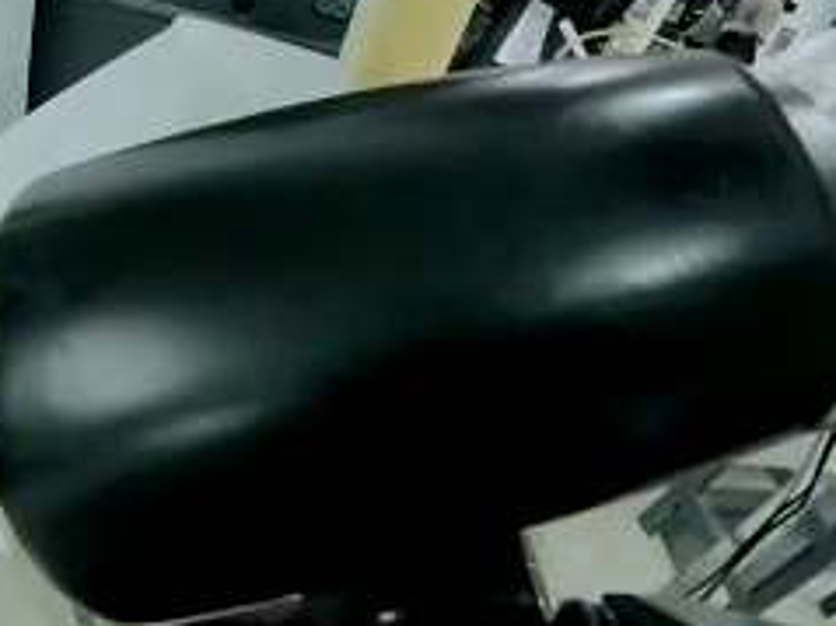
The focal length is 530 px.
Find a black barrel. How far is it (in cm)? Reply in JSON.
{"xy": [407, 319], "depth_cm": 6.0}
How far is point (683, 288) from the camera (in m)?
0.064
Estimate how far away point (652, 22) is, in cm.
50.6
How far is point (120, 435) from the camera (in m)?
0.057
